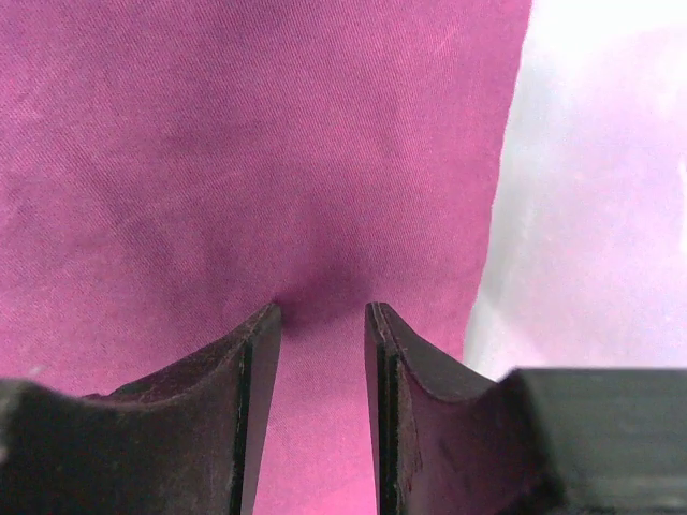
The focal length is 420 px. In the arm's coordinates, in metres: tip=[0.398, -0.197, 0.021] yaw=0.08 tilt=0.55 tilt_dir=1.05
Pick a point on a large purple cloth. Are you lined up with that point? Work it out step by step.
Large purple cloth: at (213, 160)
Where the gripper would land: (317, 302)
Gap right in the picture ≈ -0.031 m
Gap up in the picture ≈ 0.052 m
Picture right, in the arm's axes = (cos(yaw), sin(yaw)) = (cos(0.08), sin(0.08)) = (0.997, 0.080)
Picture up, in the arm's axes = (-sin(yaw), cos(yaw)) = (-0.080, 0.997)
Move = gap right * picture right + gap up * picture up = -0.031 * (0.997, 0.080) + 0.052 * (-0.080, 0.997) = (-0.035, 0.049) m
New position = tip + move = (0.398, -0.197) + (-0.035, 0.049) = (0.363, -0.148) m
Distance to move = sqrt((-0.035)^2 + 0.049^2) = 0.060 m
Lined up (within 0.02 m)? 0.060 >= 0.02, so no
